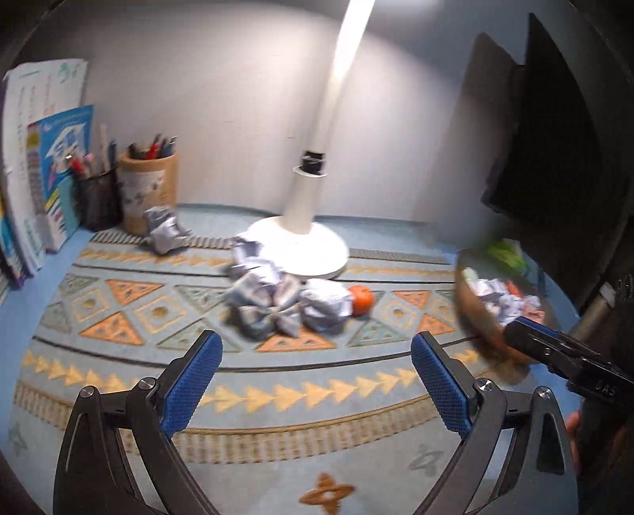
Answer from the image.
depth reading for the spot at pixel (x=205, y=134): 326 mm
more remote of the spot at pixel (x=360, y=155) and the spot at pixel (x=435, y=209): the spot at pixel (x=435, y=209)
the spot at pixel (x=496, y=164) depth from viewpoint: 375 mm
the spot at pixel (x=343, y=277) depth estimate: 358 mm
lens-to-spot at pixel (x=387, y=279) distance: 380 mm
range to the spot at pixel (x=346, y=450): 162 mm
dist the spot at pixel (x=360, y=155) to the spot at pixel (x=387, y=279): 229 mm
